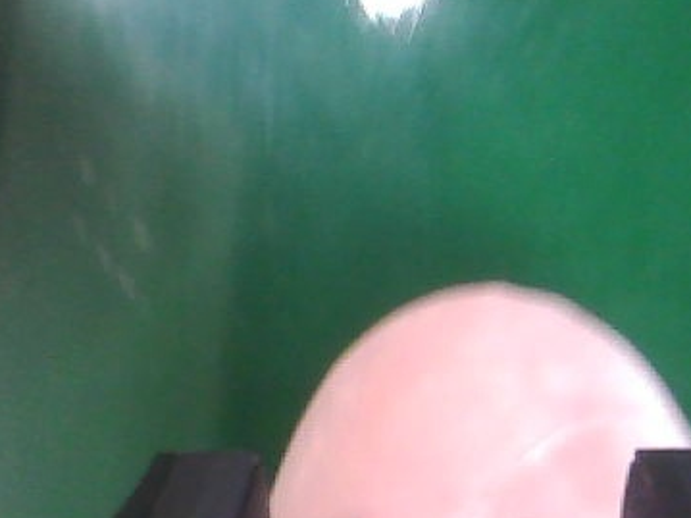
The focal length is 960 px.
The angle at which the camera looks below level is 77 deg.
